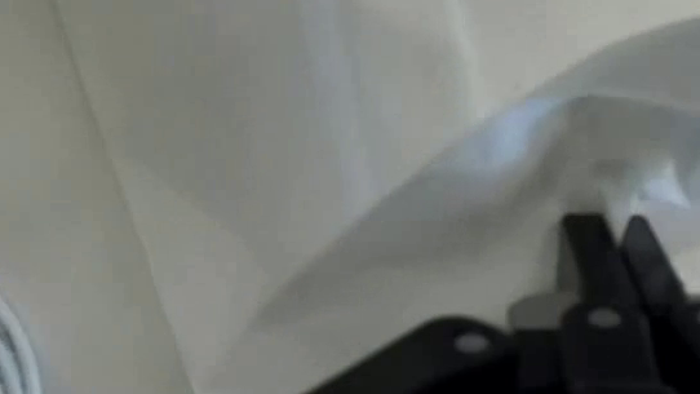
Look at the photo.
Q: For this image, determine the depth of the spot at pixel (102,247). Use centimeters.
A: 21.5 centimeters
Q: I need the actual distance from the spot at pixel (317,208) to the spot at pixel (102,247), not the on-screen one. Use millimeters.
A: 48 millimeters
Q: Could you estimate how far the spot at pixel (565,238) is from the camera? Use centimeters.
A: 15.8 centimeters
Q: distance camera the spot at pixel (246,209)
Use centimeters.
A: 21.1 centimeters
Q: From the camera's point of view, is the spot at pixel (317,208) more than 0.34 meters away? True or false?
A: False
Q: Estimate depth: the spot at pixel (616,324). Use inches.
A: 4.9 inches
